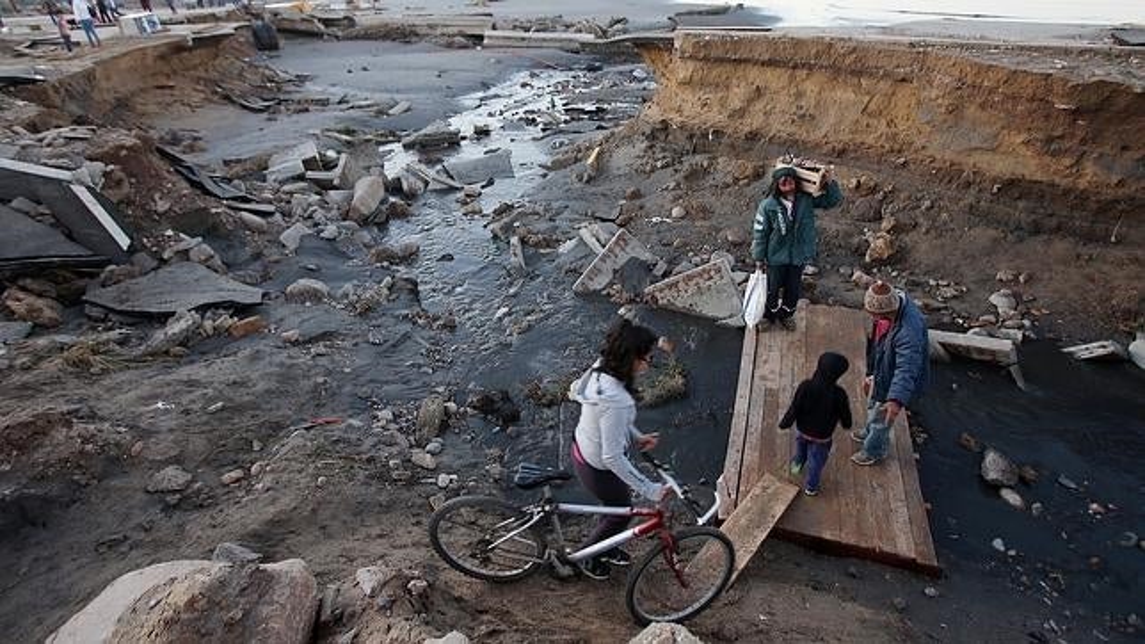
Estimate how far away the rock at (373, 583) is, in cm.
358.4
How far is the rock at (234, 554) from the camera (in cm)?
426.6
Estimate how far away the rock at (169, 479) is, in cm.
524.6
